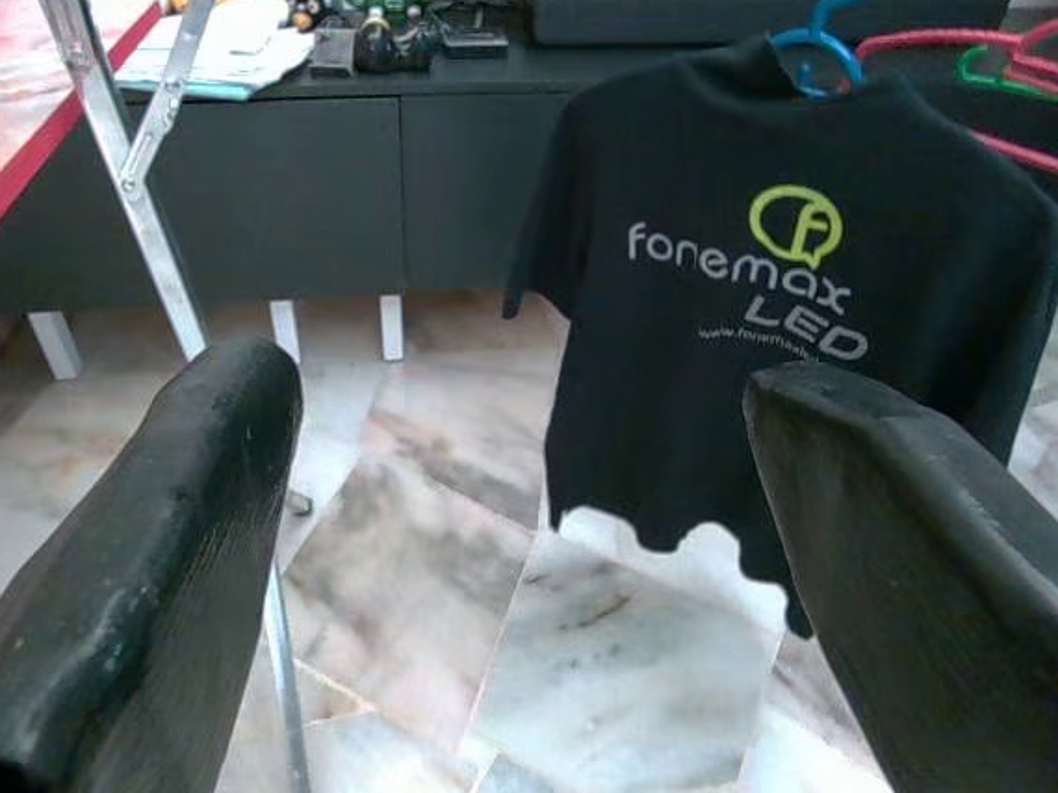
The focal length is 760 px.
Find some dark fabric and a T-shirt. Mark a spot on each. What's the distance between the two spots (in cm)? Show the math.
Dark fabric: at (923, 556), depth ≈ 6.6 cm
T-shirt: at (730, 225), depth ≈ 60.8 cm
Gap across the image ≈ 20.7 cm
Depth gap = 60.8 − 6.6 = 54.2 cm
Distance = √(gap across the image² + depth gap²) = √(20.7² + 54.2²) = 58.0 cm
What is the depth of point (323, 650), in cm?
96.9
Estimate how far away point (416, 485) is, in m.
1.20
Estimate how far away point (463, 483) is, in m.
1.20
